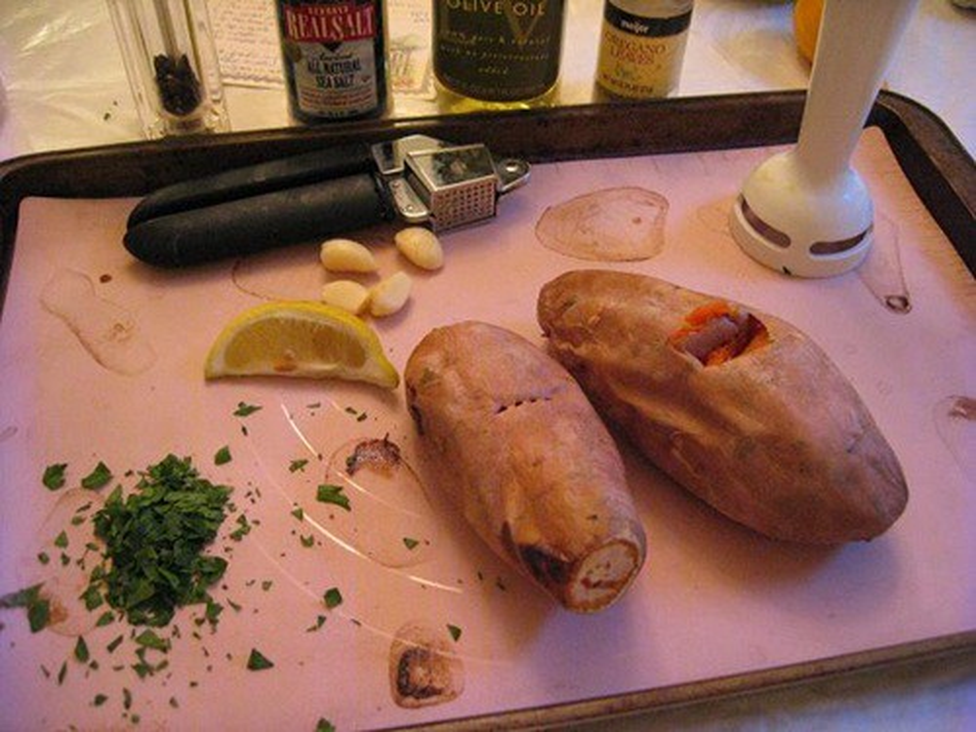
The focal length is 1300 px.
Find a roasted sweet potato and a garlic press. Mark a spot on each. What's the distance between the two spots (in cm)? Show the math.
Roasted sweet potato: pixel (727, 406), depth ≈ 46.4 cm
Garlic press: pixel (319, 198), depth ≈ 56.0 cm
Gap across the image ≈ 18.1 cm
Depth gap = 56.0 - 46.4 = 9.6 cm
Distance = √(gap across the image² + depth gap²) = √(18.1² + 9.6²) = 20.5 cm
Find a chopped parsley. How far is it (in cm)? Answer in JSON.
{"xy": [161, 543], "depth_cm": 46.1}
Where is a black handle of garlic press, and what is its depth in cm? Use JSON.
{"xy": [260, 221], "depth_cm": 55.2}
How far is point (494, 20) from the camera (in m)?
0.589
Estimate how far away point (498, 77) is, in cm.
60.9
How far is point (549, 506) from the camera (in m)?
0.441
